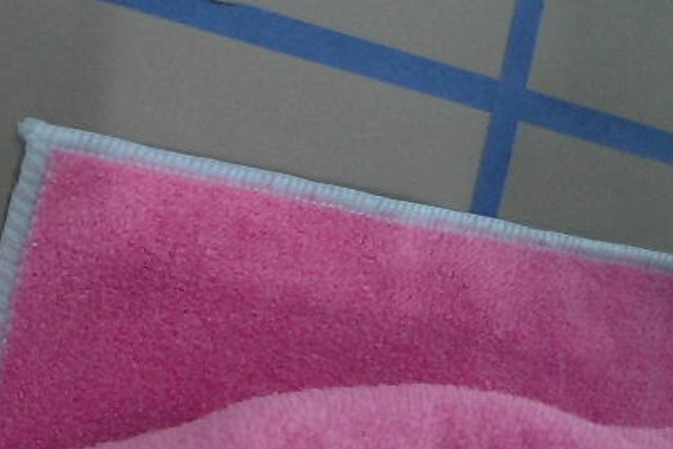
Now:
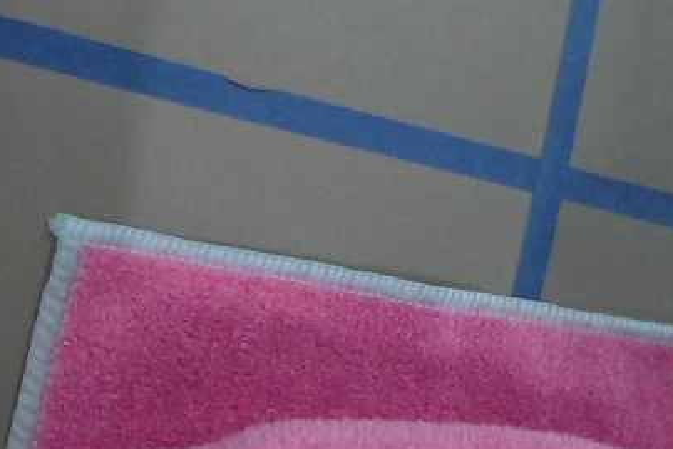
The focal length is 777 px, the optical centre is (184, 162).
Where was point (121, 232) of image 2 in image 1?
[89, 138]
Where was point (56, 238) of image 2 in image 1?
[24, 142]
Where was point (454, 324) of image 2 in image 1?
[413, 237]
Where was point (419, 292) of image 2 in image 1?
[379, 205]
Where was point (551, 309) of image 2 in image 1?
[507, 226]
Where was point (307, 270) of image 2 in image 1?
[270, 180]
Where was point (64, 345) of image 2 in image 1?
[32, 247]
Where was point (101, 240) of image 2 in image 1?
[69, 145]
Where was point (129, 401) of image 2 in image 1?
[96, 302]
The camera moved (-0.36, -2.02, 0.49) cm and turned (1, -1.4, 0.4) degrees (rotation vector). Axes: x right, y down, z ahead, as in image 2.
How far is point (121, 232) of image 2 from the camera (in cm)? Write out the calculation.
Match in image 1: (89, 138)
Lens distortion: small
Corrected for the turn = (89, 138) rotated by (-1, 1.4, -0.4) degrees = (108, 152)
Shift in y = 152 - 232 = -80 px
Pixels from centre = 152 - 162 = -10 px
Depth = (focal length × move down - pixels from centre × move ahead) / shift = (777 × (-2.02) - (-10) × 0.49) / (-80) = (-1569.54 - (-4.9)) / (-80) = -1564.64 / (-80) = 19.6 cm
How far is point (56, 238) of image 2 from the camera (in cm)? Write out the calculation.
Match in image 1: (24, 142)
Lens distortion: small
Corrected for the turn = (24, 142) rotated by (-1, 1.4, -0.4) degrees = (44, 157)
Shift in y = 157 - 238 = -81 px
Pixels from centre = 157 - 162 = -5 px
Depth = (focal length × move down - pixels from centre × move ahead) / shift = (777 × (-2.02) - (-5) × 0.49) / (-81) = (-1569.54 - (-2.45)) / (-81) = -1567.09 / (-81) = 19.3 cm
